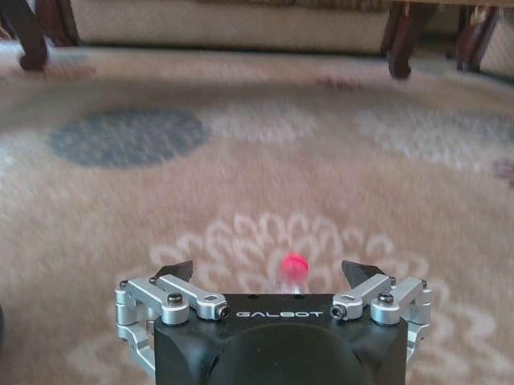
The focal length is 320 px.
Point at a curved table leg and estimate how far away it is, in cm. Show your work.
Position in the image: (34, 60)
Endpoints: (17, 36), (40, 28)
Span in the image = √((40 - 17)² + (36 - 28)²) = 24 px
Physical span ≈ 8.4 cm
Depth = focal length · physical span / span in the image = 320 · 8.4 / 24 = 112.0 cm
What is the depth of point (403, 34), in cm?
131.8
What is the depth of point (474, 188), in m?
0.627
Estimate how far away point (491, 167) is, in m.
0.708
